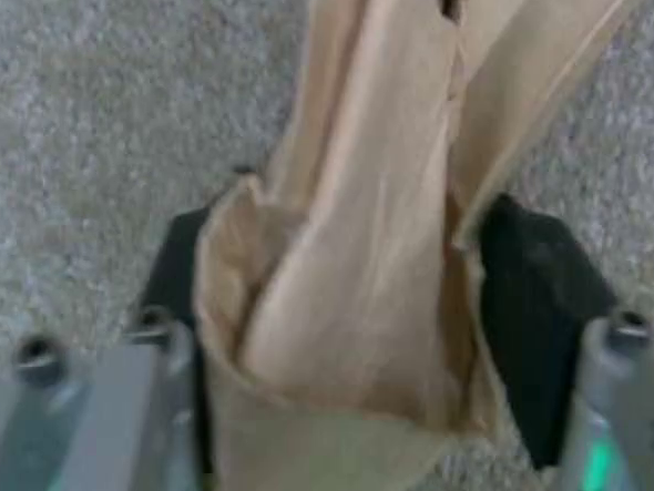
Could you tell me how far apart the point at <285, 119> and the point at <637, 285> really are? Around 8.6 centimeters, point to point.
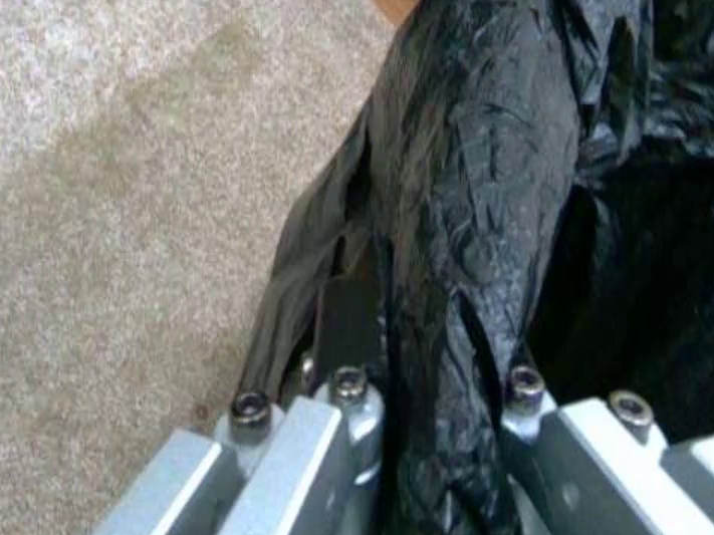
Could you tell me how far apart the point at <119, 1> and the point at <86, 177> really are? Around 13.8 centimeters, point to point.
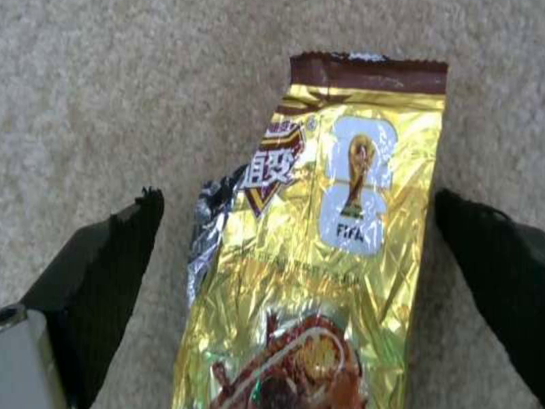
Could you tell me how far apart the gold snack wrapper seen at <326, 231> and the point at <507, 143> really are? Around 6.9 centimeters, point to point.
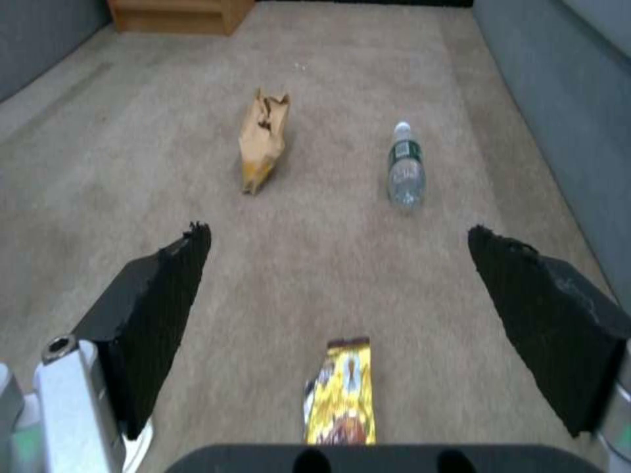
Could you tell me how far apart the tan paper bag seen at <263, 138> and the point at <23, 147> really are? Around 51.6 centimeters, point to point.
